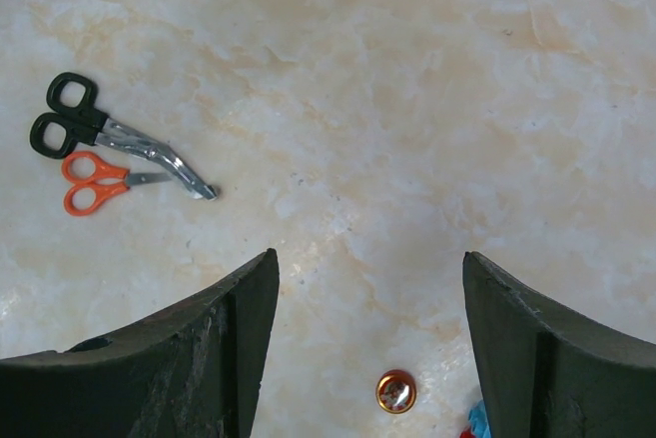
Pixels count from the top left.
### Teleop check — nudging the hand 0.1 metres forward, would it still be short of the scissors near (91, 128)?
Yes.

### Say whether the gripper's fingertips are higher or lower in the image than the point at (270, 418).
Higher.

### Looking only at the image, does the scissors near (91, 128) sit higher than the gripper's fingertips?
Yes.

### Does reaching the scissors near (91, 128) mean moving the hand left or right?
Left.

